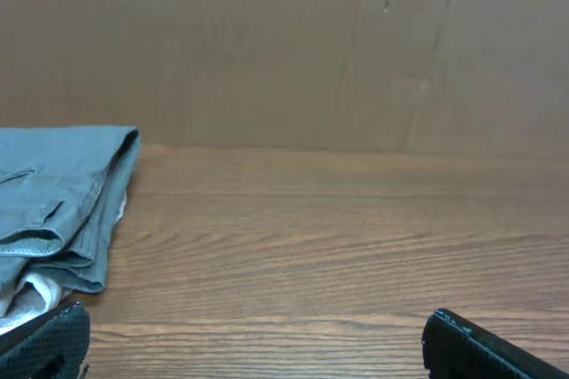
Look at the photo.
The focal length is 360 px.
[request] How far past the fingertips, in the pointing direction, is the grey cloth at pixel (16, 188)? (Unit: mm) A rough figure will do. Tell me briefly.
[reply] About 199 millimetres, forward only.
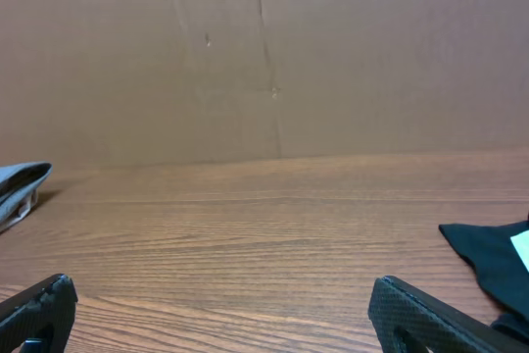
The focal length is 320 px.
[request] How far past the fingertips, in the pointing direction, is the black garment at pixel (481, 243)? (Unit: mm) A rough figure will do. Tell me briefly.
[reply] About 200 millimetres, forward only.
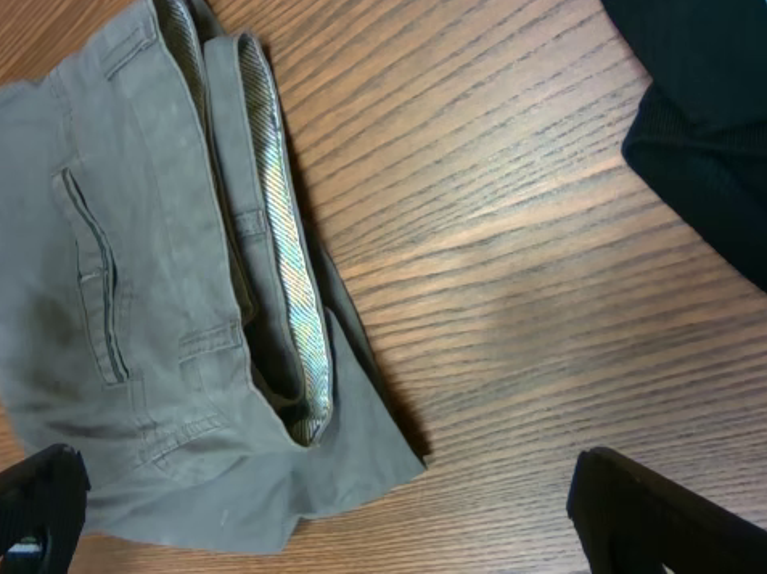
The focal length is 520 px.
[request] How far past the fingertips, in the pointing direction, is the black garment at pixel (727, 150)? (Unit: mm) A rough figure will do. Tell me briefly.
[reply] About 108 millimetres, forward only.
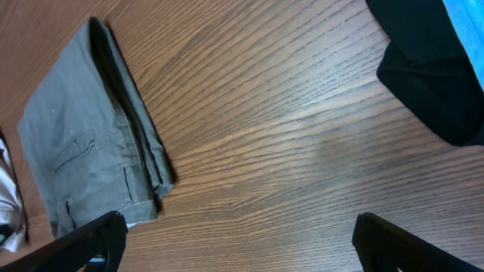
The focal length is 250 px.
[request] How far past the fingertips, in the pointing direction, is the black garment at pixel (424, 72)? (Unit: mm) A rough figure will do. Tell me briefly.
[reply] About 109 millimetres, forward only.
